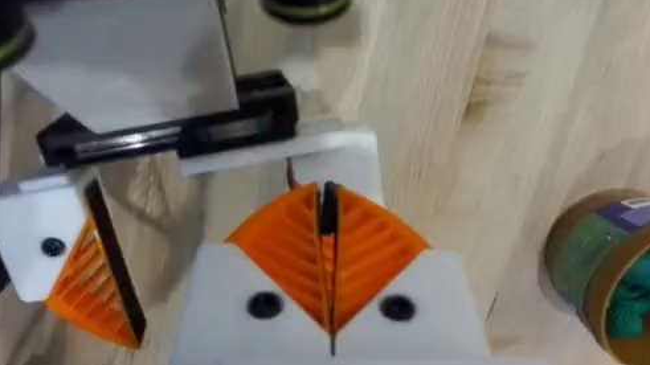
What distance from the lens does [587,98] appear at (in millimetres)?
431

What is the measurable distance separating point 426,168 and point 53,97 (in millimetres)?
331

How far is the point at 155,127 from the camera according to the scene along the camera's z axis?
0.189m

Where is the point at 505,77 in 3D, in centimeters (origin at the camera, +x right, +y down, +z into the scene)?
(15.2, -8.9, 41.2)

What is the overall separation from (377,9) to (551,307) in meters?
0.347

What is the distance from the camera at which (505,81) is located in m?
0.413

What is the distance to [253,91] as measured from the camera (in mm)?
202

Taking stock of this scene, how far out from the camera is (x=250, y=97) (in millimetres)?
197

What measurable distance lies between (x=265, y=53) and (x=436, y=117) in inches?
6.00

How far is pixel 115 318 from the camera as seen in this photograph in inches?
9.45

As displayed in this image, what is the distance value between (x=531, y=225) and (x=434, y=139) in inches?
5.33

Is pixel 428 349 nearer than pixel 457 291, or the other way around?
pixel 428 349

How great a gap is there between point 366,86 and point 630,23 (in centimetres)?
23.6

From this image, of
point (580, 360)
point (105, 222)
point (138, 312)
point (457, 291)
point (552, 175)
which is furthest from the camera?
point (580, 360)

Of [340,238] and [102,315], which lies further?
[102,315]

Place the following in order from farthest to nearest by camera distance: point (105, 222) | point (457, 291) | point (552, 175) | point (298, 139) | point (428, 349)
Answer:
point (552, 175) > point (105, 222) > point (298, 139) > point (457, 291) > point (428, 349)

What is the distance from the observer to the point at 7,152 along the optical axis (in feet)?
1.204

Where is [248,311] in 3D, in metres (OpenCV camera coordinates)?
(-0.022, 0.037, 0.138)

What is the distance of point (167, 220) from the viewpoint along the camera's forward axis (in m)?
0.404

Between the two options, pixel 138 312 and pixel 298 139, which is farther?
pixel 138 312

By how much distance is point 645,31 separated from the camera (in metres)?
0.420

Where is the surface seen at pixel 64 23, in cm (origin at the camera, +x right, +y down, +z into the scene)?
(-6.0, -3.7, 11.1)

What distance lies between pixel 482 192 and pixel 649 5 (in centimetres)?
20.9
